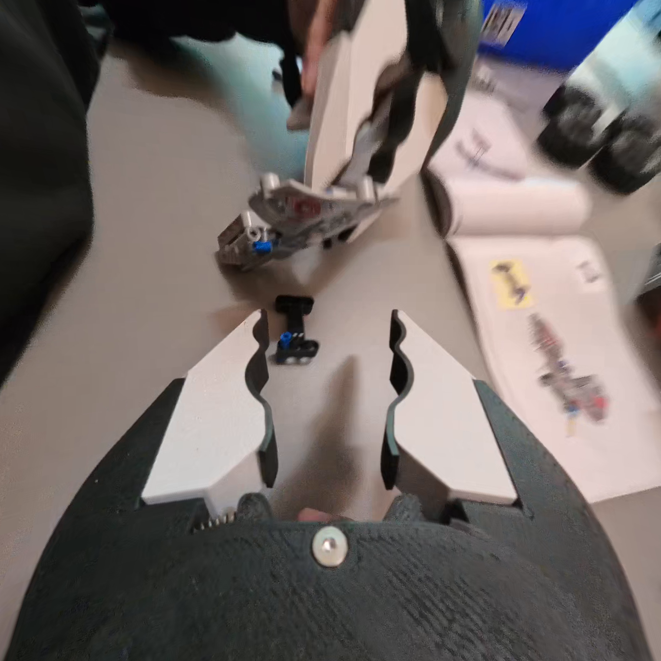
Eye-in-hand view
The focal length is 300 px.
Quick sanity check: the point at (196,26) more than 50 centimetres out from the camera? -> No.
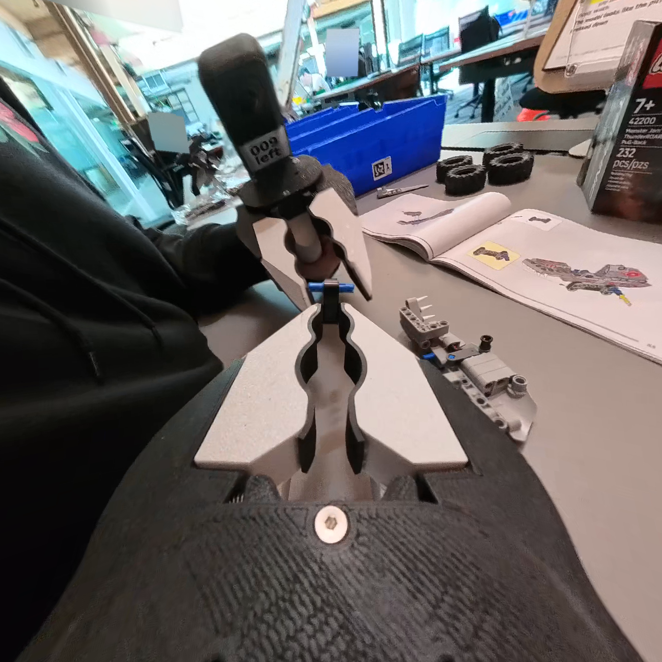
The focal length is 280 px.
Quick sanity check: the point at (300,72) more than 300 centimetres out from the camera? -> Yes.
